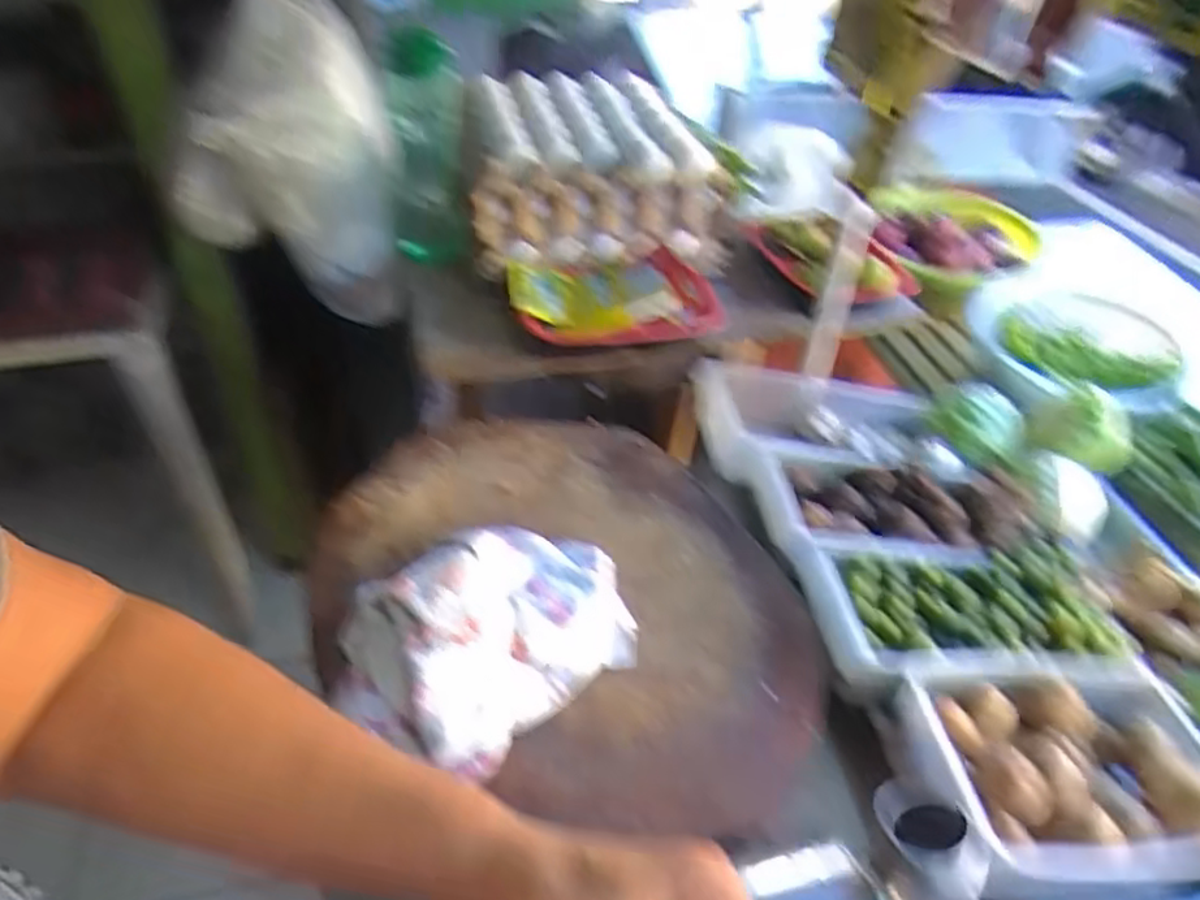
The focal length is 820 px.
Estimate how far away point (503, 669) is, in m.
0.624
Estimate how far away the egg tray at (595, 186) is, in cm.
101.2
